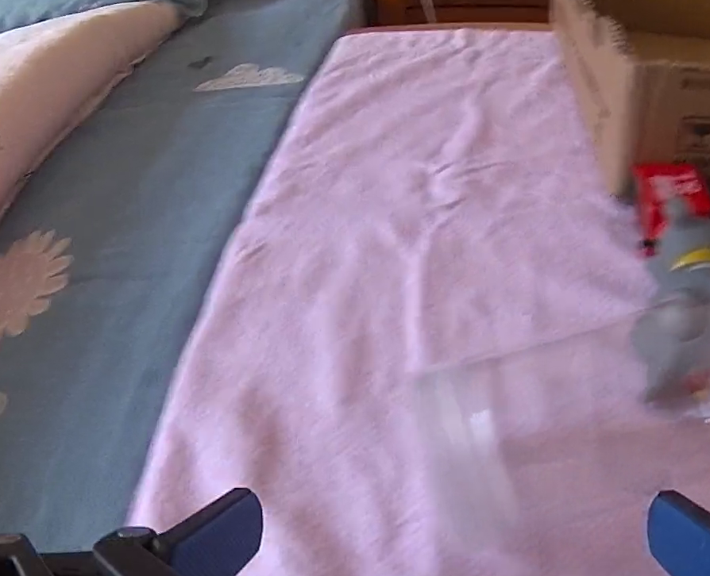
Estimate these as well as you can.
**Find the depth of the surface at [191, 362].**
23.6 cm.

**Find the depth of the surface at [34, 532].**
27.4 cm.

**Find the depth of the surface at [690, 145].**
23.4 cm.

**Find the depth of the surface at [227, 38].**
79.6 cm.

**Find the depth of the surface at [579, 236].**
25.3 cm.

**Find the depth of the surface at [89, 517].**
27.9 cm.

